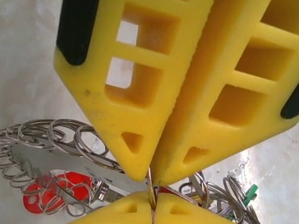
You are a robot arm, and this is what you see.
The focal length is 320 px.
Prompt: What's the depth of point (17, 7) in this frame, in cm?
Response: 30.4 centimetres

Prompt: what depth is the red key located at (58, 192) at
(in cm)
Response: 22.2 centimetres

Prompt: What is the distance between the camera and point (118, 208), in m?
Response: 0.082 metres

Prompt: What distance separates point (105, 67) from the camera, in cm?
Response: 6.0 centimetres

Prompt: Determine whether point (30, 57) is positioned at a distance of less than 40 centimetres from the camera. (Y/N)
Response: Y

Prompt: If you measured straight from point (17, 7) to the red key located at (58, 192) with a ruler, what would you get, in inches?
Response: 7.4 inches

